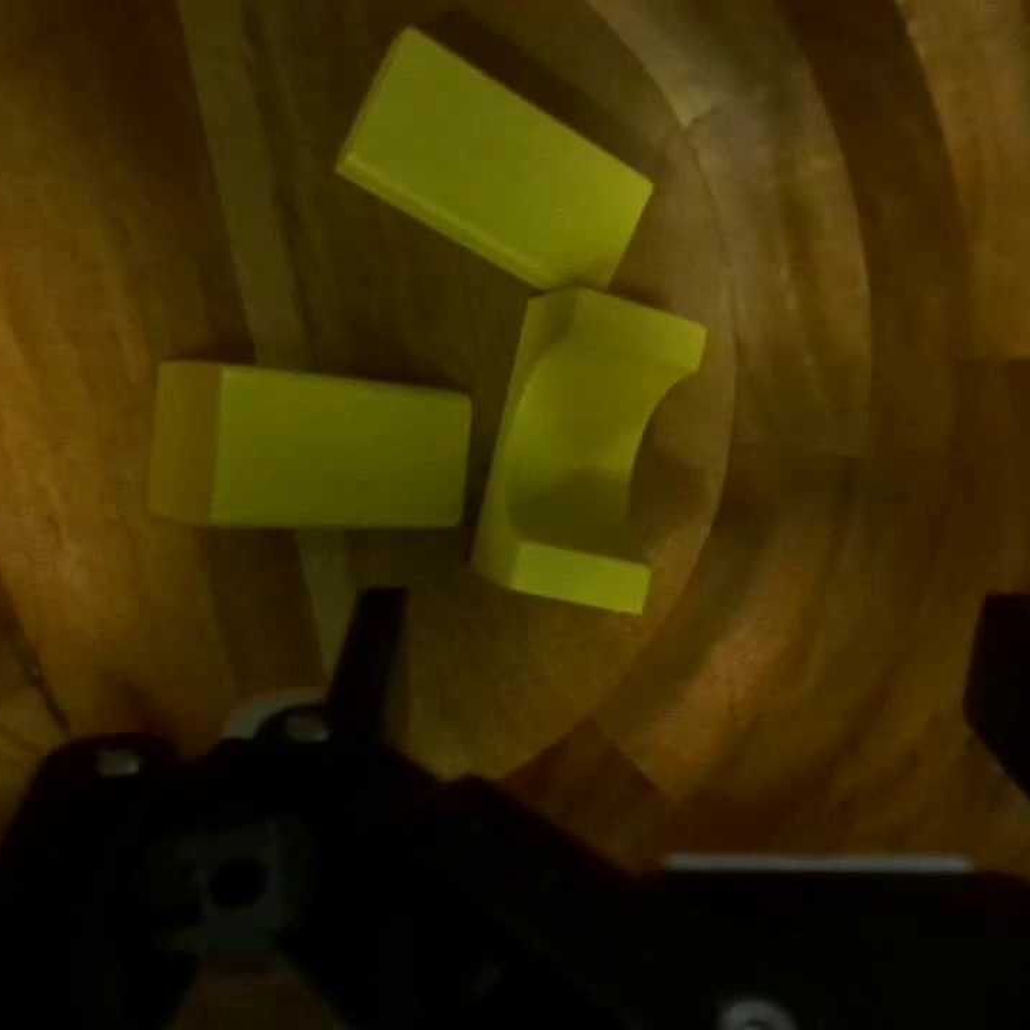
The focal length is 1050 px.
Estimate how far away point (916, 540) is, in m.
0.22
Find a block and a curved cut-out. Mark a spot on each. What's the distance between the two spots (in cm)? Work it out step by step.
Block: pixel (498, 165), depth: about 20.7 cm
Curved cut-out: pixel (554, 445), depth: about 22.2 cm
Offset in the image plane: about 5.6 cm
Depth offset = 22.2 - 20.7 = 1.5 cm
Total distance = sqrt(offset in the image plane^2 + depth offset^2) = sqrt(5.6^2 + 1.5^2) = 5.8 cm
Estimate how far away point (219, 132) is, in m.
0.20
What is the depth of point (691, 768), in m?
0.23
